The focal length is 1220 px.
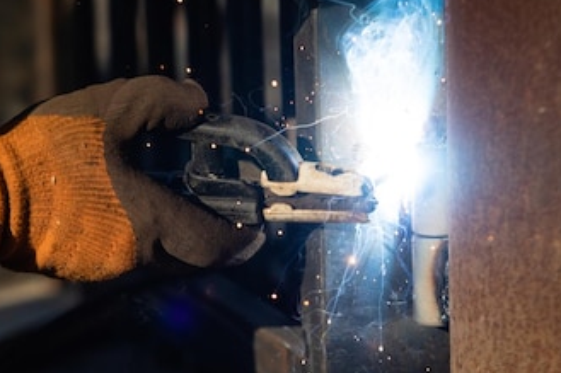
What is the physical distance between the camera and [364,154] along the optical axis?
7.24 ft

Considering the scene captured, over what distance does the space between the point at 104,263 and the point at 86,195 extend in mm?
122

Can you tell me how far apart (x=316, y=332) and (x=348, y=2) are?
623 millimetres

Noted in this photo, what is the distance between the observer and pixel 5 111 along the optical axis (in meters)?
5.68

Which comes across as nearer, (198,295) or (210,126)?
(210,126)

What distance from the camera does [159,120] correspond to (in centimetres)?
208

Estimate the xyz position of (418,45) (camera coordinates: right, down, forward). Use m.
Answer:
(0.24, -0.25, 2.15)

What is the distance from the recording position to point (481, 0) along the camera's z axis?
1.56 meters

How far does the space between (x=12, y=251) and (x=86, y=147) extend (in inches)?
8.6

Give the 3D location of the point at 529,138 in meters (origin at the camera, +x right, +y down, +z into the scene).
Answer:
(0.31, -0.06, 1.53)

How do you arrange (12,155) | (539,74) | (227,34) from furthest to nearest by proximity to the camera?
1. (227,34)
2. (12,155)
3. (539,74)

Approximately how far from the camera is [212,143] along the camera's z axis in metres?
2.11

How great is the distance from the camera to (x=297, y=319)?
2.63 m

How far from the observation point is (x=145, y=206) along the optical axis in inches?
81.1

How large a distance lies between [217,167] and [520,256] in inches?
29.3

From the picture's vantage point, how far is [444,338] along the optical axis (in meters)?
2.28

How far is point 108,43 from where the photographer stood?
3.75 meters

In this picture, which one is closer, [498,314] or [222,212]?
[498,314]

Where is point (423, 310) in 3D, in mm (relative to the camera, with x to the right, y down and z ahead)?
(237, 206, 2011)

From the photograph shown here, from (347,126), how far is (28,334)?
4.81 ft

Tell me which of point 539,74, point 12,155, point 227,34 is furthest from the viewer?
point 227,34

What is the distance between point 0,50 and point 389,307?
377cm
